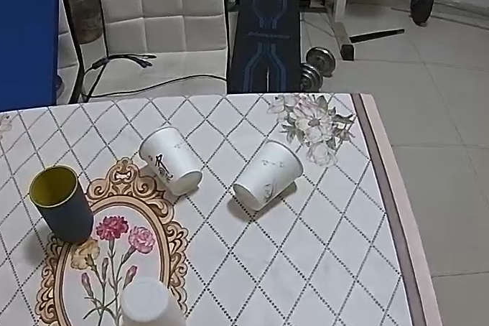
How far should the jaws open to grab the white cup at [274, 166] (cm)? About 6.4 cm, judging by the image.
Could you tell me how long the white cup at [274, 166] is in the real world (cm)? around 10.8 cm
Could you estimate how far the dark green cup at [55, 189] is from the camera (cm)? The depth is 60.3 cm.
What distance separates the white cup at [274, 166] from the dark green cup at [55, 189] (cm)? Best guess: 32.0 cm.
